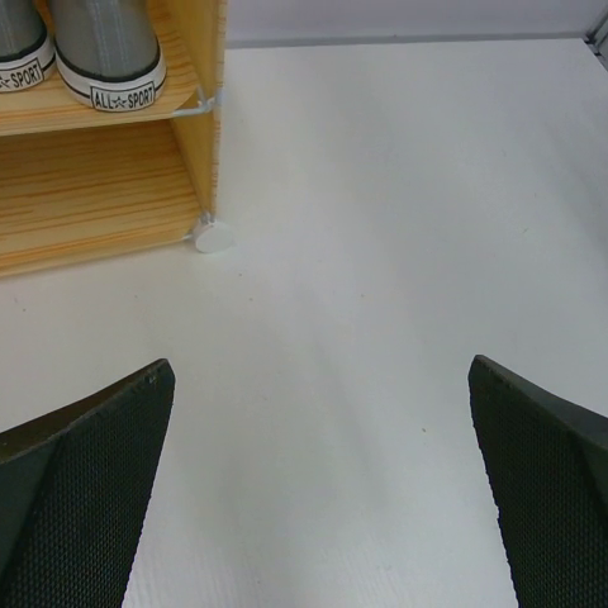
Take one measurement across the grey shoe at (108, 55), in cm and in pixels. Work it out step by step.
True size ≈ 6.2 cm
Endpoints: (57, 55), (162, 55)
Apparent size = 162 − 57 = 105 px
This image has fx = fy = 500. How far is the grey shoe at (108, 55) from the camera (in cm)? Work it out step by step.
Depth = focal length × true size ÷ apparent size = 500 × 6.2 ÷ 105 = 29.5 cm
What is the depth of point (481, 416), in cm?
13.6
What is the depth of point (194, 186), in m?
0.468
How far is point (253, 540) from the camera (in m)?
0.366
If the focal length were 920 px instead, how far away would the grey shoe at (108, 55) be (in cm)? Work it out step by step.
Depth = focal length × true size ÷ apparent size = 920 × 6.2 ÷ 105 = 54.3 cm
